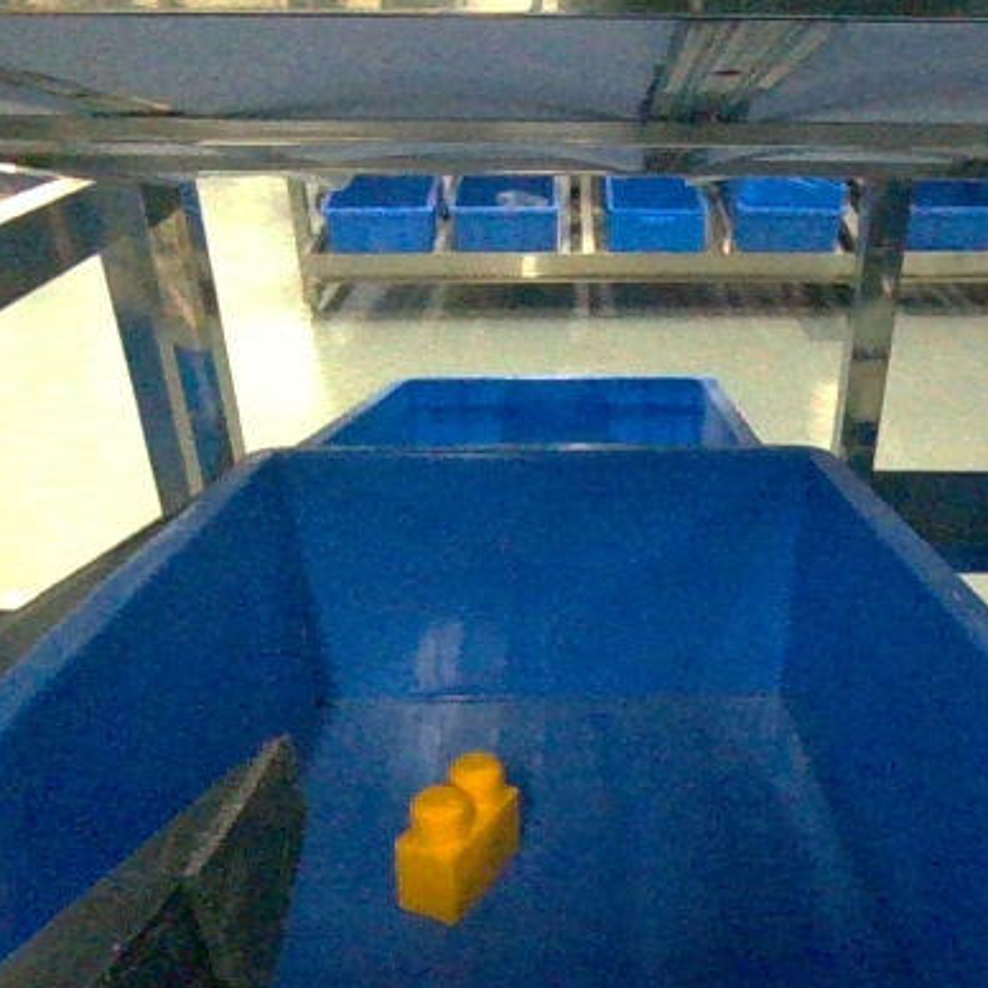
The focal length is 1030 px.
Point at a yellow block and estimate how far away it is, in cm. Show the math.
Pixel: (457, 841)
Opposite edges: (404, 907), (503, 774)
Apparent size = √((503 − 404)² + (907 − 774)²) = 166 px
Real size ≈ 7.6 cm
Distance = focal length × real size ÷ apparent size = 1030 × 7.6 ÷ 166 = 47.2 cm
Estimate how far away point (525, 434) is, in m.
1.082
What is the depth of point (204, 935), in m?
0.080
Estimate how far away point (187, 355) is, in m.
0.983
